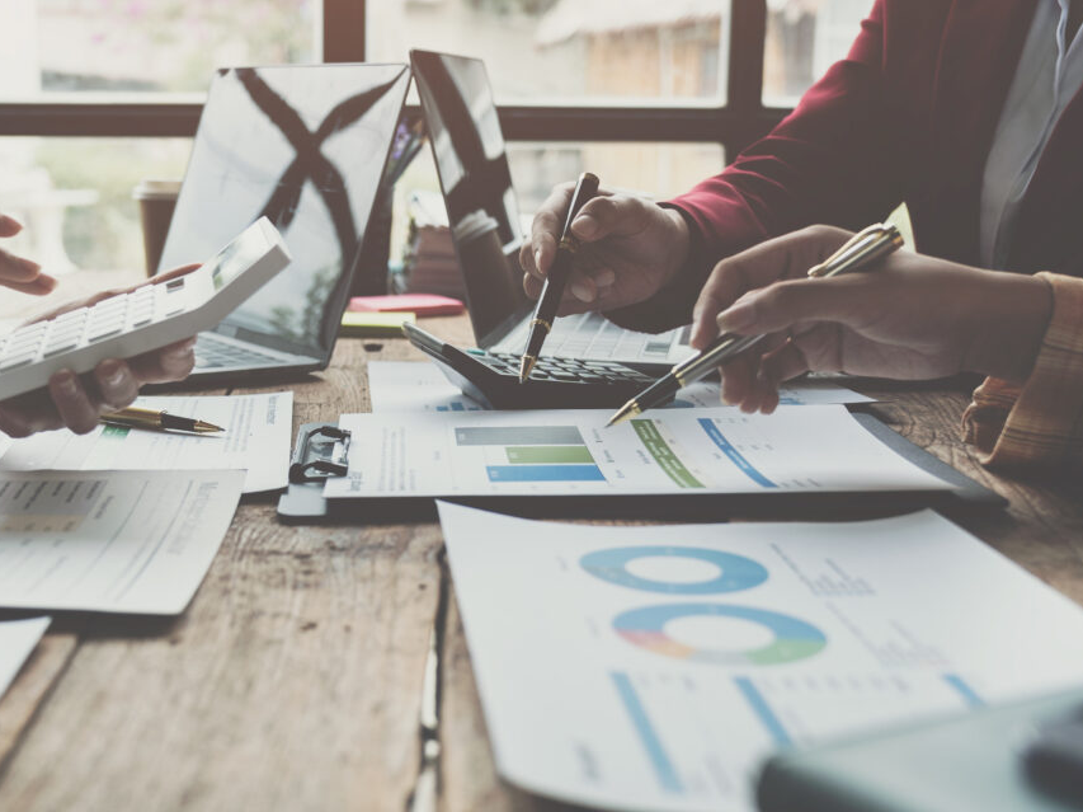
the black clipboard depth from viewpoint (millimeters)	581
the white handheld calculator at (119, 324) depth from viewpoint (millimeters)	589
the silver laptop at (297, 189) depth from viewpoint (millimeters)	933
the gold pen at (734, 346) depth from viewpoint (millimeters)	613
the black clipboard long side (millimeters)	267
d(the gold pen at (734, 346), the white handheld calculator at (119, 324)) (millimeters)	259
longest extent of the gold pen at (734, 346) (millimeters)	144
